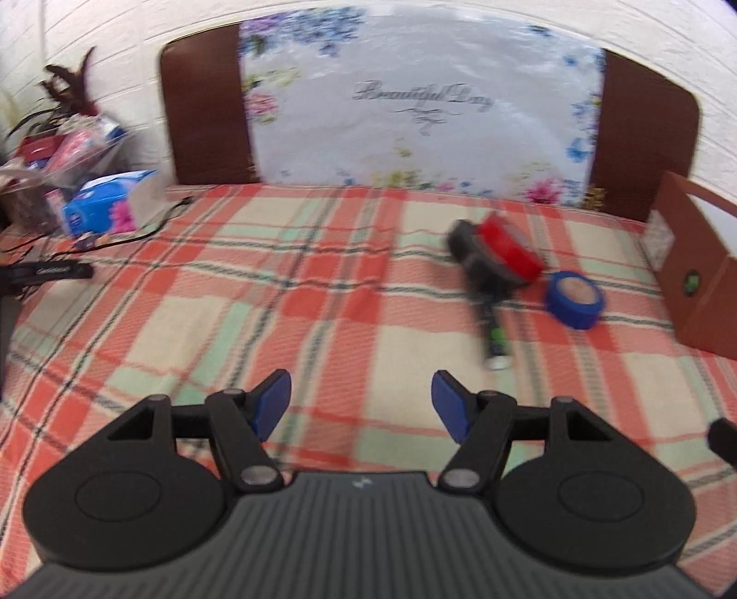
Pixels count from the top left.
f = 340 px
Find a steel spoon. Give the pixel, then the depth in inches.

no steel spoon in this image

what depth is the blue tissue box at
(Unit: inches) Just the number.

13.1

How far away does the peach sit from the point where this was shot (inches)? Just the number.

not in the image

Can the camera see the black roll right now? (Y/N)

Y

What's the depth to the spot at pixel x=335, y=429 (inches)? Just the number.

7.2

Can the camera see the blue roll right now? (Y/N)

Y

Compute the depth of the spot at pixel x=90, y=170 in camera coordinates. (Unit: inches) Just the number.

15.4

